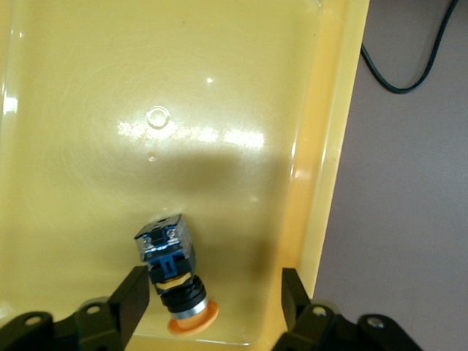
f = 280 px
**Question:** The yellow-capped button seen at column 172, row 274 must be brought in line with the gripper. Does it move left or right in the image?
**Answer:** right

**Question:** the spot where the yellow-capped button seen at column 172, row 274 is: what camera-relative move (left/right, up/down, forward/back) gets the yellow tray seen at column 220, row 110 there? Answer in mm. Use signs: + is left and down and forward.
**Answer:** 30, 115, -29

